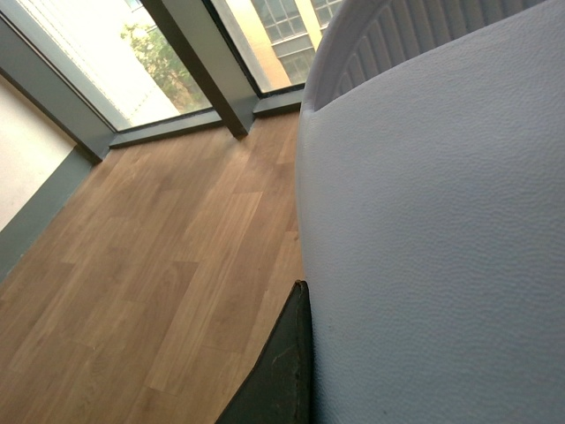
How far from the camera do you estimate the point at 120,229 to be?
1305mm

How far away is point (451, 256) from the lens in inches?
2.43

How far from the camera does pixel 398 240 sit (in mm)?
67

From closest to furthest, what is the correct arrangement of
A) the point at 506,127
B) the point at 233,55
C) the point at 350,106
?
the point at 506,127 → the point at 350,106 → the point at 233,55

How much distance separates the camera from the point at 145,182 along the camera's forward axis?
1444mm

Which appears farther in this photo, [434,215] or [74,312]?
[74,312]

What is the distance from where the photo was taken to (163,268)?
3.430ft

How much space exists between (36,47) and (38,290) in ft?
3.059

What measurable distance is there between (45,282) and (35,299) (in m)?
0.069

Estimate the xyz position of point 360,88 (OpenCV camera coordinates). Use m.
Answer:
(0.019, -0.030, 0.084)

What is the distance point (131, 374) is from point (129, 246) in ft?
1.561

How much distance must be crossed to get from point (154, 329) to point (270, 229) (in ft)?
1.301

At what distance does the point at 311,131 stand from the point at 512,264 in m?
0.056

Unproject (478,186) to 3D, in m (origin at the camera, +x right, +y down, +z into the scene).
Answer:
(0.034, -0.005, 0.061)

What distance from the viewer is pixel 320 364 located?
71 millimetres

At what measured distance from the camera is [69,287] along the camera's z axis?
1222mm

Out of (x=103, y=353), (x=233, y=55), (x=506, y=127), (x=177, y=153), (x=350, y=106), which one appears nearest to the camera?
(x=506, y=127)

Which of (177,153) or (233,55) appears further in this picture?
(177,153)

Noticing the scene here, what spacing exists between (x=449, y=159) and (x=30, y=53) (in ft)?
5.655

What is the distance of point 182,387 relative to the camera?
0.760 meters

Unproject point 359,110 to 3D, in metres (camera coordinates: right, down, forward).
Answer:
(0.018, -0.024, 0.081)

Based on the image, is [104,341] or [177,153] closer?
[104,341]

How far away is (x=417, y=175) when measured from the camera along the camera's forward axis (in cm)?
6.7
